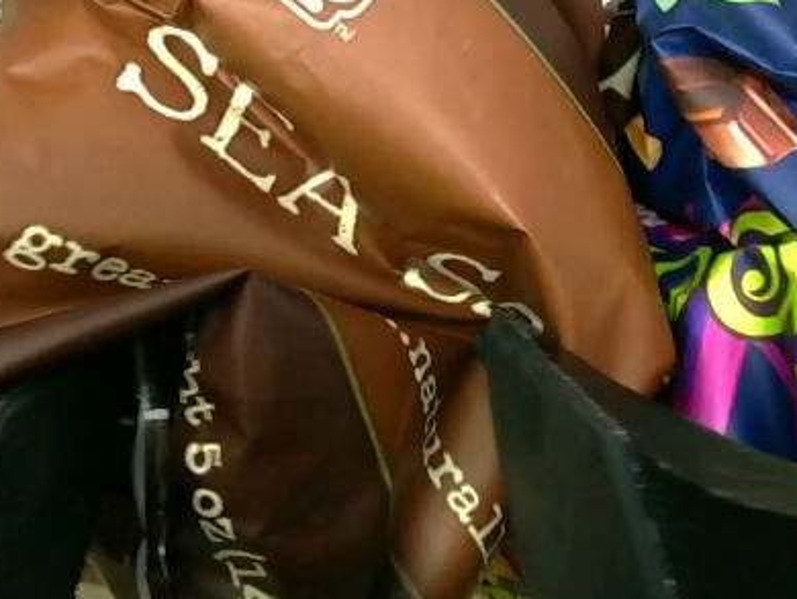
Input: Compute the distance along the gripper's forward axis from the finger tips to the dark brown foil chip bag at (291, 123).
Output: Approx. 1.2 cm.
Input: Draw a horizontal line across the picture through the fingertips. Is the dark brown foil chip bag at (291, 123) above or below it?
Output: Above.
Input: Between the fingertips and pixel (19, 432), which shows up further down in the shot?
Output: Pixel (19, 432).
